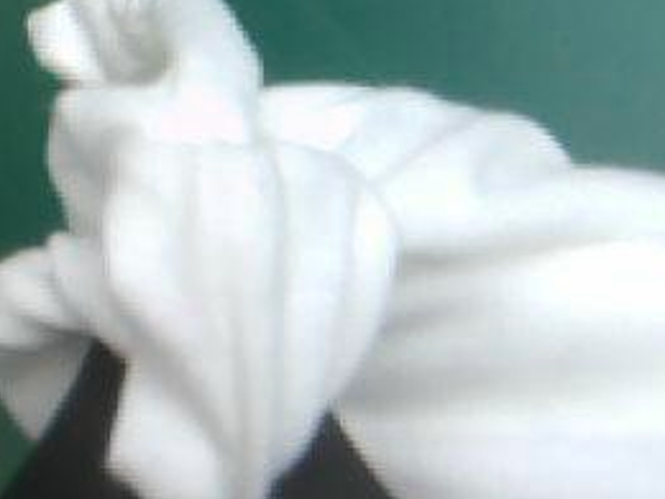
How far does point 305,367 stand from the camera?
97 mm

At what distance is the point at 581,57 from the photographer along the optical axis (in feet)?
0.737

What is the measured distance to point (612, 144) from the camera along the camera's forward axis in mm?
222

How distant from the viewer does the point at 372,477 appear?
3.67 inches

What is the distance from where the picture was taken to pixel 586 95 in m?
0.224

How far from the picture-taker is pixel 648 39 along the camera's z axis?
0.223 metres

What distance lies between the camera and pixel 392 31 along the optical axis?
232mm

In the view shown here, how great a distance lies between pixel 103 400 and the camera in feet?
0.333

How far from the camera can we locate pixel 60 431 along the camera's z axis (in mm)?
97
